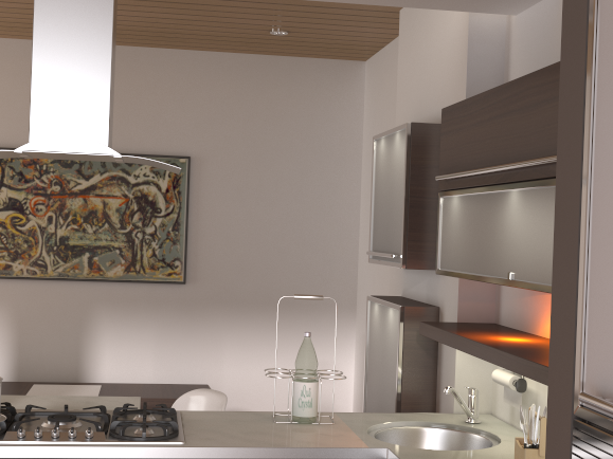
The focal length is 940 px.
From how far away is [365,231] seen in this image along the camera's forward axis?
589cm

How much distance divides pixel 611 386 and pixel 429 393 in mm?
2369

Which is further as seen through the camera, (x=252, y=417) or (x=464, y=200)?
(x=252, y=417)

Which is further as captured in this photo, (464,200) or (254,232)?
(254,232)

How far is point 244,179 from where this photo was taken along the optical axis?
594cm

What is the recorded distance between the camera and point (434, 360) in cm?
385

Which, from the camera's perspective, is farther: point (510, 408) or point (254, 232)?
point (254, 232)

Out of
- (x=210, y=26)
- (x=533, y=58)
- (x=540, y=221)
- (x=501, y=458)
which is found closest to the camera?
(x=540, y=221)

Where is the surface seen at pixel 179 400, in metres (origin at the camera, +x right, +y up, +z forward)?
(-0.59, -0.79, 4.34)

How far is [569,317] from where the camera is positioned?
5.44 feet

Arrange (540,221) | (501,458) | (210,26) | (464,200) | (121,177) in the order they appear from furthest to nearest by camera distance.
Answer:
1. (121,177)
2. (210,26)
3. (464,200)
4. (501,458)
5. (540,221)

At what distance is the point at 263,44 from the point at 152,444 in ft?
10.7

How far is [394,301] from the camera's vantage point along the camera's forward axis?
404cm

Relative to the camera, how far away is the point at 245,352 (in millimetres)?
5944

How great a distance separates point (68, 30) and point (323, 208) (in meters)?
3.21

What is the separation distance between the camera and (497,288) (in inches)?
143

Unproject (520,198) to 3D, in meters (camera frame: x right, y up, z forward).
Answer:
(0.60, 0.09, 2.65)

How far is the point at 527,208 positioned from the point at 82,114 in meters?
1.41

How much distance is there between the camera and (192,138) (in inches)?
232

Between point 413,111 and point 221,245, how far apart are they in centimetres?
198

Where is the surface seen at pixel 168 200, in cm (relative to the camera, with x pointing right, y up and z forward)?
(-86, 18, 585)

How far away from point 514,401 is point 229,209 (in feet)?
9.75

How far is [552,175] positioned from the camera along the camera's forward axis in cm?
244
